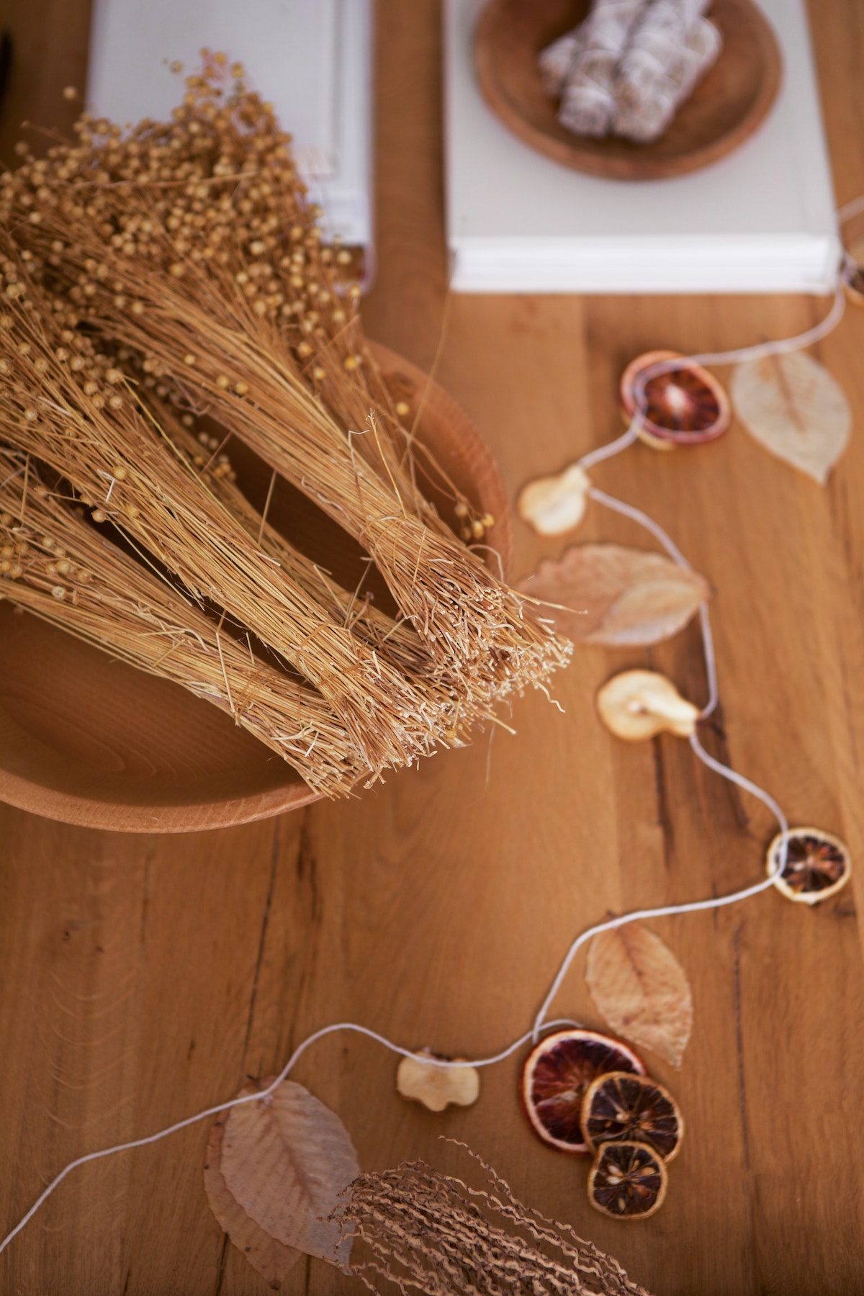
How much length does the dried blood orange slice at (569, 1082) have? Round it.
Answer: Somewhere around 6 cm.
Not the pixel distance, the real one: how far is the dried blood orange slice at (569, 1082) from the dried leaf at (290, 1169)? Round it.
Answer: About 14 cm.
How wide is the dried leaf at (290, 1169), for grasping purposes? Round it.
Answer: I'd estimate 6 cm.
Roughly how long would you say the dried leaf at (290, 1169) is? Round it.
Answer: I'd put the dried leaf at (290, 1169) at 9 cm.
